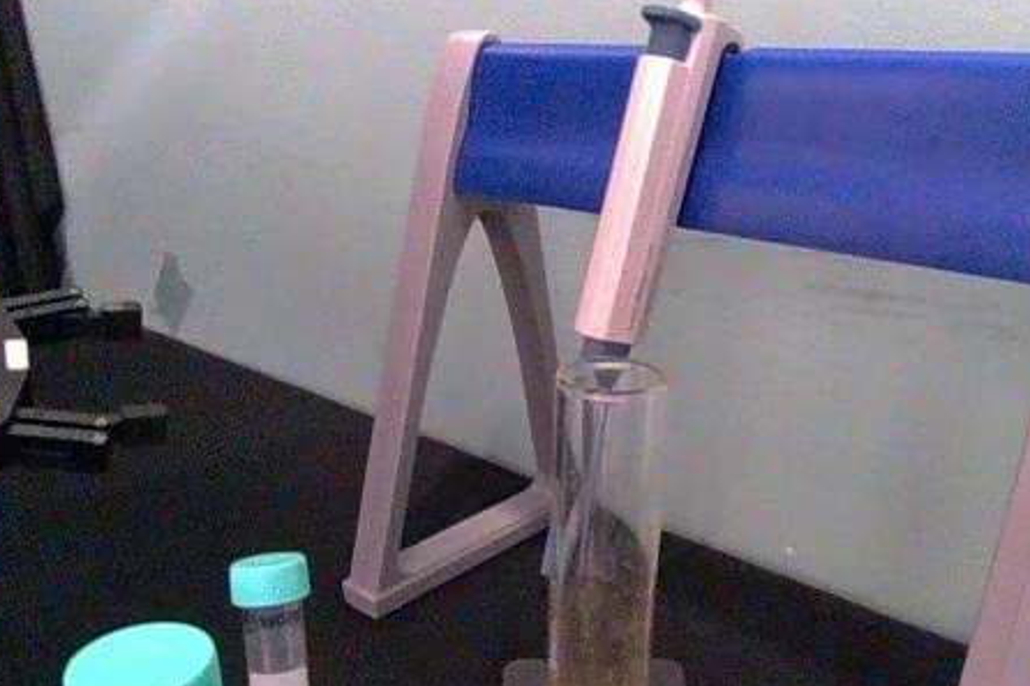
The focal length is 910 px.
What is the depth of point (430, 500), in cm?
57.9
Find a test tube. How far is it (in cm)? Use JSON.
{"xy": [610, 400], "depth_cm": 12.0}
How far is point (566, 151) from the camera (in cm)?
37.8
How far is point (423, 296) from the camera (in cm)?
42.6
